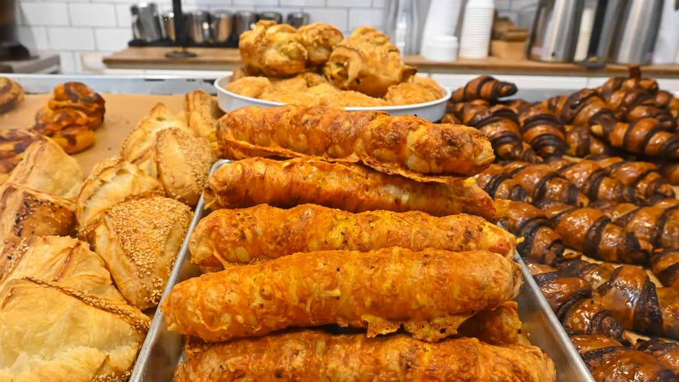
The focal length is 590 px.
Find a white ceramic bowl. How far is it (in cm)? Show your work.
Pixel: (411, 109)
Edge pixels: (216, 95), (444, 112)
Size in pixels = √((444 - 216)² + (112 - 95)²) = 229 px
Actual size ≈ 28.7 cm
Depth = focal length × actual size / size in pixels = 590 × 28.7 / 229 = 73.9 cm
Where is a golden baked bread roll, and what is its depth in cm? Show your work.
Pixel: (359, 377)
Edge pixels: (174, 377), (553, 377)
Size in pixels = 553 - 174 = 379 px
Actual size ≈ 26.1 cm
Depth = focal length × actual size / size in pixels = 590 × 26.1 / 379 = 40.6 cm
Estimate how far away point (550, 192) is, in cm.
76.5
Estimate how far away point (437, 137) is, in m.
0.472
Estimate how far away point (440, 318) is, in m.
0.425
